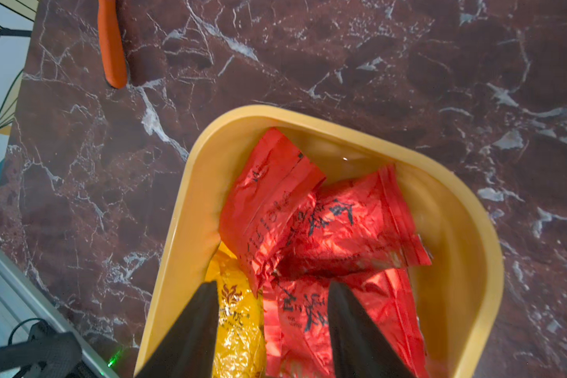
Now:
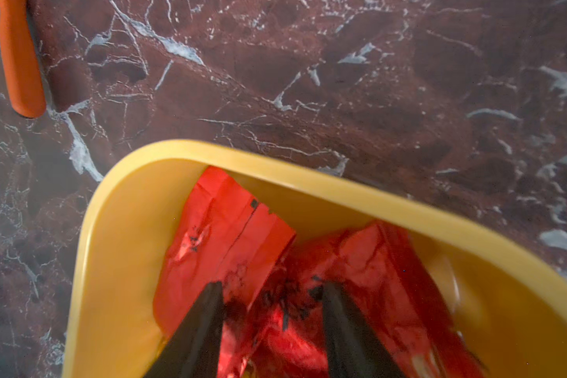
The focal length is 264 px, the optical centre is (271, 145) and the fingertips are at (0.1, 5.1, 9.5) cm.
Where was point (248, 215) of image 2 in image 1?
[295, 162]
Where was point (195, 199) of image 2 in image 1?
[259, 148]
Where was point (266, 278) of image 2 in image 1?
[301, 202]
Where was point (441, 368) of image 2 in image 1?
[405, 258]
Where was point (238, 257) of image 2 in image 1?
[285, 187]
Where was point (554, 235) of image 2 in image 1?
[486, 191]
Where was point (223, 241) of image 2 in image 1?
[276, 177]
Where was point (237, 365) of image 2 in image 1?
[276, 253]
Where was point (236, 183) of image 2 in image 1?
[289, 141]
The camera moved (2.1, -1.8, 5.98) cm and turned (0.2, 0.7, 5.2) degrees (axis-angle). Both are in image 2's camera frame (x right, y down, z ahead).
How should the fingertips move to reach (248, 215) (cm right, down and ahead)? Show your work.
Same point in image 1: (295, 162)
Lens distortion: small
With the camera's turn undone = (295, 162) rotated by (-0.2, -0.7, -5.2) degrees = (293, 161)
Disparity in y = 161 − 215 = -54 px
Pixels from centre = 161 − 145 = 16 px
Depth = (focal length × move down − pixels from centre × move ahead) ÷ disparity = (264 × (-1.8) − 16 × 5.98) ÷ (-54) = (-475.2 − 95.68) ÷ (-54) = -570.88 ÷ (-54) = 10.6 cm
Right of the camera ≈ -0.9 cm
Down from the camera ≈ 2.6 cm
From the fingertips = (right, down, depth) − fingertips = (-0.9, 2.6, 10.6) − (0.1, 5.1, 9.5) = (-1.0, -2.5, 1.1) cm
Between the fingers? no
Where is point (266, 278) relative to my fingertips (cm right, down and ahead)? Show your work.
Same point in image 1: (301, 202)
Lens distortion: small
With the camera's turn undone = (301, 202) rotated by (-0.2, -0.7, -5.2) degrees = (303, 200)
Disparity in y = 200 − 278 = -78 px
Pixels from centre = 200 − 145 = 55 px
Depth = (focal length × move down − pixels from centre × move ahead) ÷ disparity = (264 × (-1.8) − 55 × 5.98) ÷ (-78) = (-475.2 − 328.9) ÷ (-78) = -804.1 ÷ (-78) = 10.3 cm
Right of the camera ≈ -0.2 cm
Down from the camera ≈ 4.9 cm
From the fingertips = (right, down, depth) − fingertips = (-0.2, 4.9, 10.3) − (0.1, 5.1, 9.5) = (-0.3, -0.2, 0.8) cm
Between the fingers? maybe
